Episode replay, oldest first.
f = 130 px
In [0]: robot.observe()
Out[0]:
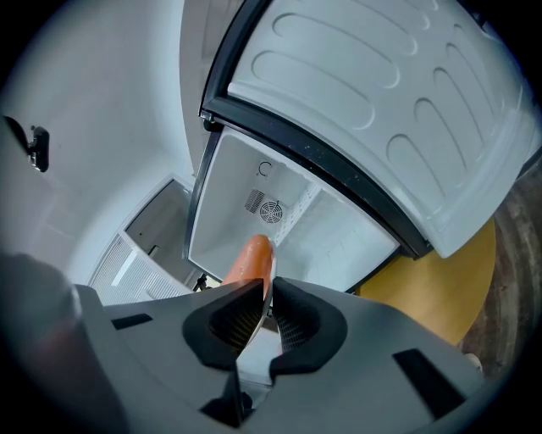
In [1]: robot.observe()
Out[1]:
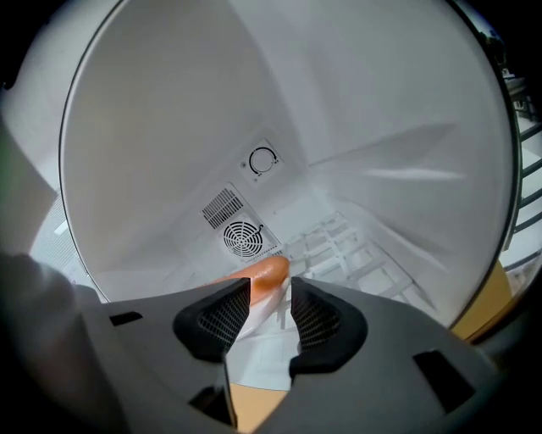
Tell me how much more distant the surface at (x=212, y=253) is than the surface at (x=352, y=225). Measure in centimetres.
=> That's about 13.8 cm.
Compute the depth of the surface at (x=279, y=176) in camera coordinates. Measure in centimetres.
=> That's 20.4 cm.
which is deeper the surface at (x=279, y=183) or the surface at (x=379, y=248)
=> Farther: the surface at (x=279, y=183)
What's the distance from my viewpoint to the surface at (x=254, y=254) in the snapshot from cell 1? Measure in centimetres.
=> About 25.3 cm.
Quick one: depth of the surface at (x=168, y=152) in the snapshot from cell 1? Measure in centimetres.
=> I'd estimate 18.3 cm.
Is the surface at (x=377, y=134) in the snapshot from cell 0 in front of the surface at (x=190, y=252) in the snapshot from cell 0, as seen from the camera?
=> Yes.
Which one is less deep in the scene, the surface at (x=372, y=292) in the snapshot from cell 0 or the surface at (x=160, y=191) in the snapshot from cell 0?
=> Should be the surface at (x=372, y=292) in the snapshot from cell 0.
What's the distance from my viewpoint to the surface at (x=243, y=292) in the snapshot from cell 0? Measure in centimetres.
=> The depth is 7.8 cm.
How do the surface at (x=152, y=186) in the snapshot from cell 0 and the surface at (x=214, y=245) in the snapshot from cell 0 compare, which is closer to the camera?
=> It's the surface at (x=214, y=245) in the snapshot from cell 0.
